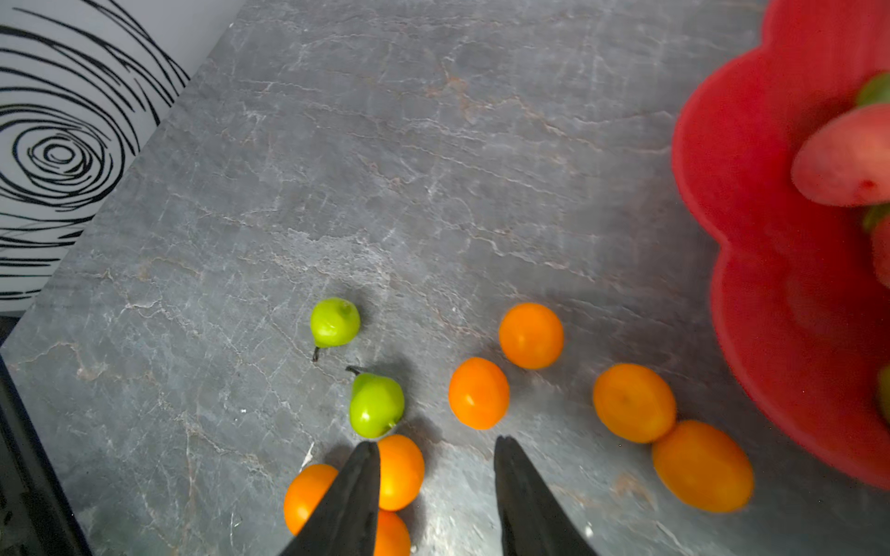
If this photo were printed as a transparency, would the red bowl at (798, 298) appear on the right or left when viewed face-up?
right
Compared with the spot now at the image centre, does the red bowl at (798, 298) slip out of the picture earlier or later when the camera turns left?
earlier
